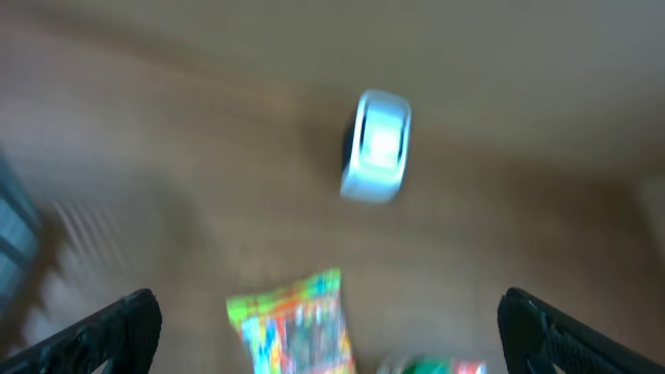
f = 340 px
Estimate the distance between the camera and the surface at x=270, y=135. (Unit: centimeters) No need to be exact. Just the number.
52

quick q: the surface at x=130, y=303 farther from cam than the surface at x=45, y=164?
No.

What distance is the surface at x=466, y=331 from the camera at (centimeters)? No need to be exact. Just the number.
49

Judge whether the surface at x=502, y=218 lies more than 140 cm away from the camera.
No.

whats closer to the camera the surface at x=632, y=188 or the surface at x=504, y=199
surface at x=504, y=199

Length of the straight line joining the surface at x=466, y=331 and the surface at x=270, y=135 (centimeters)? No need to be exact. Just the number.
42

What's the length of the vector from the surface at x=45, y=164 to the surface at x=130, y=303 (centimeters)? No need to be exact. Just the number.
43

